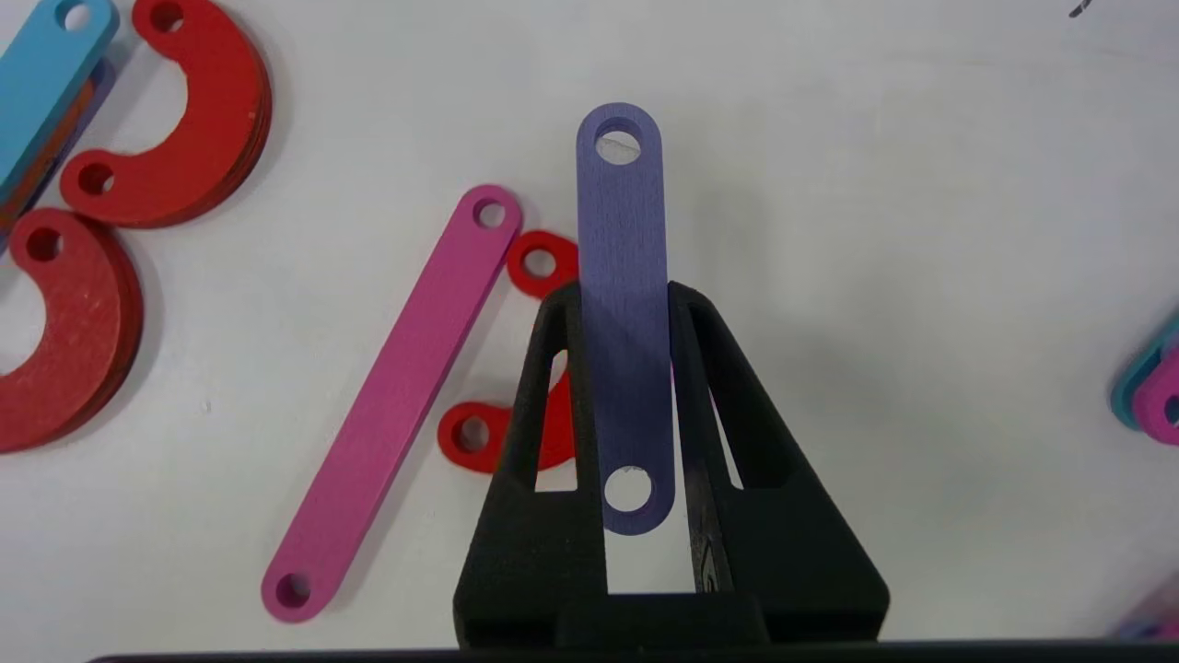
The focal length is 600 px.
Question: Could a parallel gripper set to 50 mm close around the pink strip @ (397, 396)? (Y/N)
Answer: Y.

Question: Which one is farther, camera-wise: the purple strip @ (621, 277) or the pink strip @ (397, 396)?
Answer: pink strip

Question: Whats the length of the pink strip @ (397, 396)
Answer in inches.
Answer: 5.1

